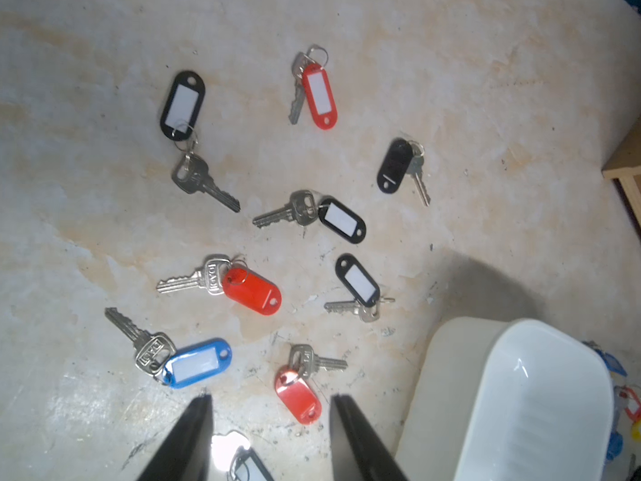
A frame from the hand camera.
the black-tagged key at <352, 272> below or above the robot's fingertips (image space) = above
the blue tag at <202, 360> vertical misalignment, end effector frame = down 80 mm
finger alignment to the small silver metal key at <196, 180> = left 60 mm and up 25 mm
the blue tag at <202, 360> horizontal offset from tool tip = left 55 mm
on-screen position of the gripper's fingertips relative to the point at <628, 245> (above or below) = below
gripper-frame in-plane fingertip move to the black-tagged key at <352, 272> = right 59 mm and down 50 mm
